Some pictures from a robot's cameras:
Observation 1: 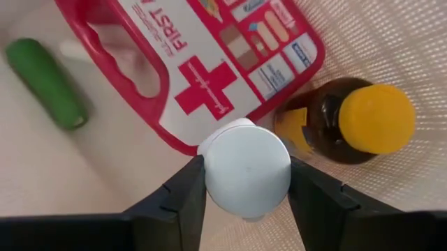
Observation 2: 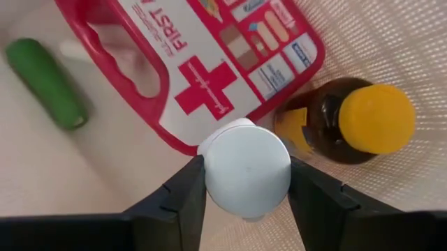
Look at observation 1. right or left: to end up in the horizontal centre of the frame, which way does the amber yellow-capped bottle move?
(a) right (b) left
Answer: b
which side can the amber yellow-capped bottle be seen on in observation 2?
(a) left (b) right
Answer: b
